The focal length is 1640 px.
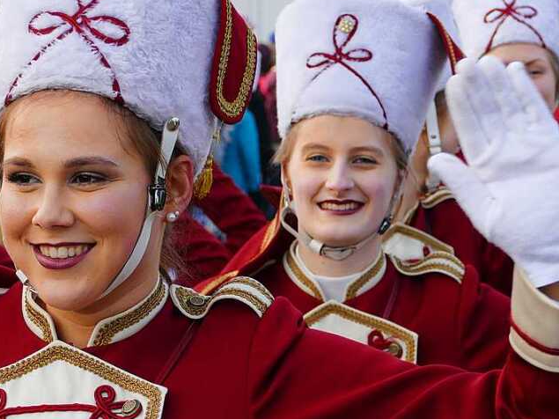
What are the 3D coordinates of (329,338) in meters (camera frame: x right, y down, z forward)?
(0.07, 0.19, 2.42)

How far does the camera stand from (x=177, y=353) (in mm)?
2485

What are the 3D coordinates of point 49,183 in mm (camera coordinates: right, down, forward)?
(-332, -37, 2378)

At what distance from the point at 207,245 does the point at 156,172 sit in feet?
7.61

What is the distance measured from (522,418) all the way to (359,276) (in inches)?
59.6

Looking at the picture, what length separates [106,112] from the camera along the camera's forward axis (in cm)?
244

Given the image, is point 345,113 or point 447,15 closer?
point 345,113

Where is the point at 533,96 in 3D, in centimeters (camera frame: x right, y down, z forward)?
(33, -15, 213)

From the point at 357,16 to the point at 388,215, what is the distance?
46 centimetres

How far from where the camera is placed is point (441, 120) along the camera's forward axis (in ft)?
15.2

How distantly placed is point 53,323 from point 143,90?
39 centimetres

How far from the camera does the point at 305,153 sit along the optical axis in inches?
145

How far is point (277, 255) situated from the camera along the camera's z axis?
3.78m

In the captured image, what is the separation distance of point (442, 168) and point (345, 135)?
1.46 metres

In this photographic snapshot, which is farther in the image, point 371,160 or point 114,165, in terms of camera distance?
point 371,160

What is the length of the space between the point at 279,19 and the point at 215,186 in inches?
72.7

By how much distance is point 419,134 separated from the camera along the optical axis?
3796mm

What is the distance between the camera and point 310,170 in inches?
143

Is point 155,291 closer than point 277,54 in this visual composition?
Yes

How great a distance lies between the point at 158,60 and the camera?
98.7 inches

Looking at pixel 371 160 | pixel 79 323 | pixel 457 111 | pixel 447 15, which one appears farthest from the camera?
pixel 447 15

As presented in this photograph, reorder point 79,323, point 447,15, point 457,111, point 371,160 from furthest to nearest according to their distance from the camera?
point 447,15, point 371,160, point 79,323, point 457,111

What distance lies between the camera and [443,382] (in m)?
2.28
